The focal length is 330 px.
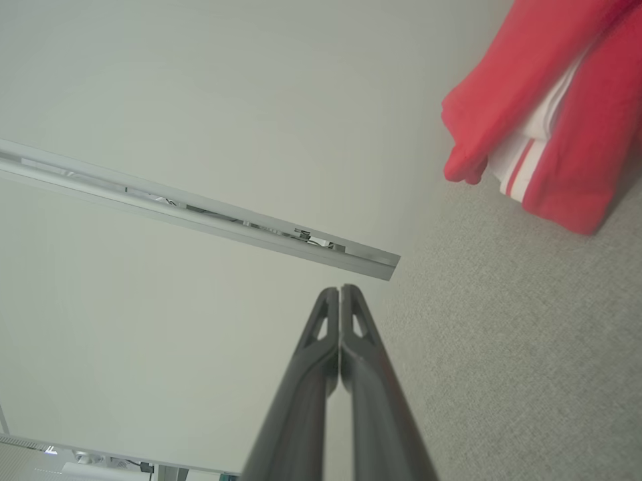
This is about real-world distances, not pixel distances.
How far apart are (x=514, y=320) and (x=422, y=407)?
126 millimetres

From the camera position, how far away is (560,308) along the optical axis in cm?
17.2

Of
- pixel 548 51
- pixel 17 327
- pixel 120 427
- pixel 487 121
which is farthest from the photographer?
pixel 120 427

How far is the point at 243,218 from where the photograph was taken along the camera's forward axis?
61.8 cm

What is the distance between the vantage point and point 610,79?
12.9cm

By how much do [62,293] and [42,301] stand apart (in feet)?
0.195

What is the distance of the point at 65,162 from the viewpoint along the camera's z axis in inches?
21.80

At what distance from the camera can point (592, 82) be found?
5.31 inches

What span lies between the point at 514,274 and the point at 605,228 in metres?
0.065

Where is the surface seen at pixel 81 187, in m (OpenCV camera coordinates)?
(-0.413, -0.092, 0.576)

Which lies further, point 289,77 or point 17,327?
point 17,327

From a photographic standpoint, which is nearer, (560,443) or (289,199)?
(560,443)

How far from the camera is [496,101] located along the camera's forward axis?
0.178 m

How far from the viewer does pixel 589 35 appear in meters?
0.131

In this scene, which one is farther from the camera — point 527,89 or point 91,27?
point 91,27

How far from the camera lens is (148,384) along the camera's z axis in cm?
86.0

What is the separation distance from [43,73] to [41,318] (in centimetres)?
54.3

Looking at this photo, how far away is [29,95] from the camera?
0.495 metres

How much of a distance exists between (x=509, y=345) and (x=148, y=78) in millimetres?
560

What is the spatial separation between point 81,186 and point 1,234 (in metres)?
0.215

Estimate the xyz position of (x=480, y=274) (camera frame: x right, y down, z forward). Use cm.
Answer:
(12.6, 2.7, 25.3)

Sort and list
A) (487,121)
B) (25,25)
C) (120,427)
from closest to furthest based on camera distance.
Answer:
(487,121) → (25,25) → (120,427)

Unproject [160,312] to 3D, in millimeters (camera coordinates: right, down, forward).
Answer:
(-350, 158, 728)
